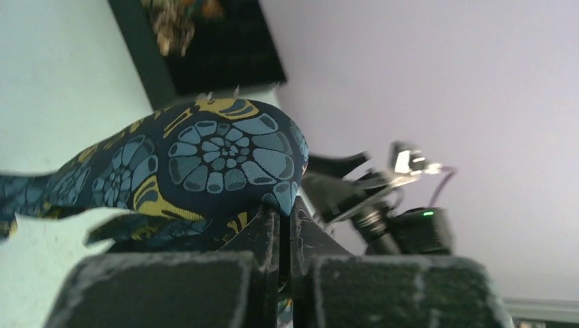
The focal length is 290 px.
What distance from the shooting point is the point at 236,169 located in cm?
11.8

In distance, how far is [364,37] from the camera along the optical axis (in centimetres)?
70.2

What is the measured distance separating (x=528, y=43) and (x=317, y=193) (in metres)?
0.528

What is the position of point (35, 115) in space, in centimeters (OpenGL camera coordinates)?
(-34.3, 6.6, -38.9)

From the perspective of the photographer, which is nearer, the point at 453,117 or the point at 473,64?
the point at 473,64

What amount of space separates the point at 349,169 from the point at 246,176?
14.62 inches

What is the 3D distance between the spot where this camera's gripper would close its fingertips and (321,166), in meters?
0.324

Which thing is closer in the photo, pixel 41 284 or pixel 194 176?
pixel 194 176

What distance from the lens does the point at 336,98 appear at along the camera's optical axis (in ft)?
2.573

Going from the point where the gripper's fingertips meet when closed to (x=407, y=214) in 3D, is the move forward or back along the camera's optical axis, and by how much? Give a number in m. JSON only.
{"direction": "forward", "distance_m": 0.259}

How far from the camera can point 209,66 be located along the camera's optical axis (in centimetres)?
57.5

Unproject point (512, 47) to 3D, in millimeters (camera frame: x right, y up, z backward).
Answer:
(433, 230, -570)

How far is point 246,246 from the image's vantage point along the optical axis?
0.268ft

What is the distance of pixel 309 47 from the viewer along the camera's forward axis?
777mm

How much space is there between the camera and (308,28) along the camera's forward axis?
2.501 ft

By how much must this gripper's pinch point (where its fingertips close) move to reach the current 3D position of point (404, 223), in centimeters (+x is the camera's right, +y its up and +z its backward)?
(16.0, -6.4, -25.9)

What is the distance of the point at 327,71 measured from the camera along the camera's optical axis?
0.773 m

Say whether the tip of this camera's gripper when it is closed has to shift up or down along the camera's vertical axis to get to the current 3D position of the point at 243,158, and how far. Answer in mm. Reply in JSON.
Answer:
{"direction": "up", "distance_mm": 20}

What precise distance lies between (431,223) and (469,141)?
36.7cm

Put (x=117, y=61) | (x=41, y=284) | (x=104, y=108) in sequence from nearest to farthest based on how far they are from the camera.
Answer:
1. (x=41, y=284)
2. (x=104, y=108)
3. (x=117, y=61)

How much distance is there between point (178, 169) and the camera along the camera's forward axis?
123 mm

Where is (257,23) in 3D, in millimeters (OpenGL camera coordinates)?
(-85, 346, -717)

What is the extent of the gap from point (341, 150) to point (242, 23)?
409 mm

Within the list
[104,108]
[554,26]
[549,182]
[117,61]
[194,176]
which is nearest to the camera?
[194,176]

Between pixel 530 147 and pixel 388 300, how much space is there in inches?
29.62

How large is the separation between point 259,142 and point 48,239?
403 mm

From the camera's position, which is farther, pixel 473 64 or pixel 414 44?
pixel 414 44
